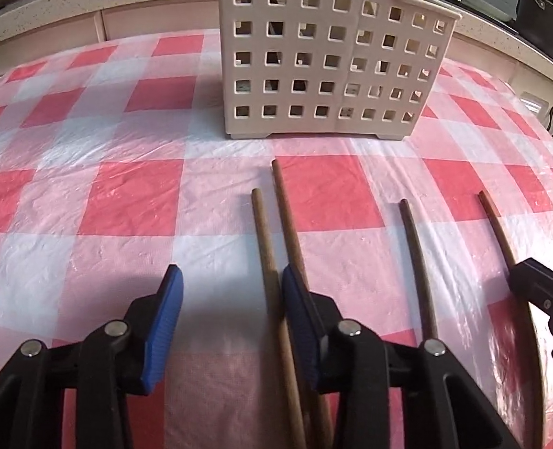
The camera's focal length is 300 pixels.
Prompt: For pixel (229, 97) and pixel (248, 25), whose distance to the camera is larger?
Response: pixel (229, 97)

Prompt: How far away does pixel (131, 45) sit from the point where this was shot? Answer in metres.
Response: 0.287 m

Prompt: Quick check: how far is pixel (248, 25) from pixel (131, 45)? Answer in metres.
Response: 0.255 m

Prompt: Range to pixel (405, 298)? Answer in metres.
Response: 0.138 m

